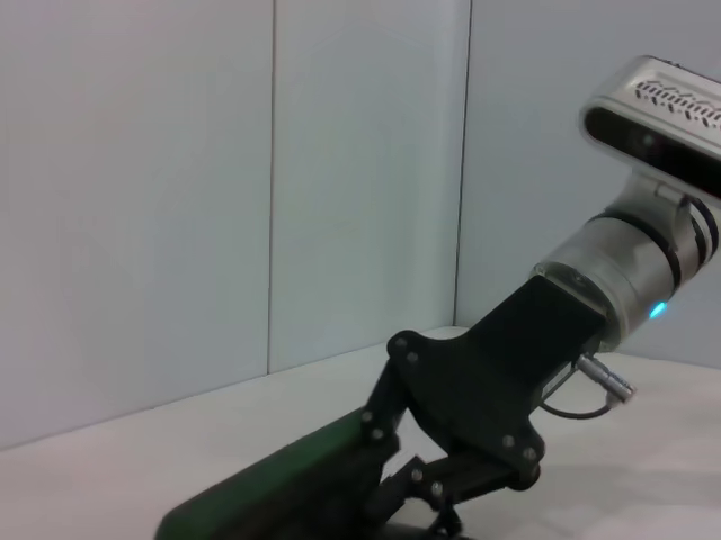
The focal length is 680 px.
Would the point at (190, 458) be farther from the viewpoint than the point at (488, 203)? nope
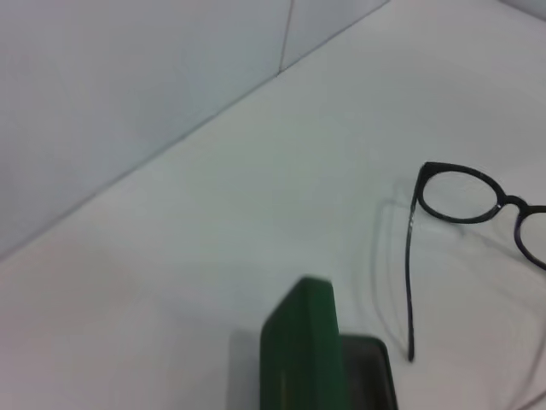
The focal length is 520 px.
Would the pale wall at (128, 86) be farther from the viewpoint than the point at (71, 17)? yep
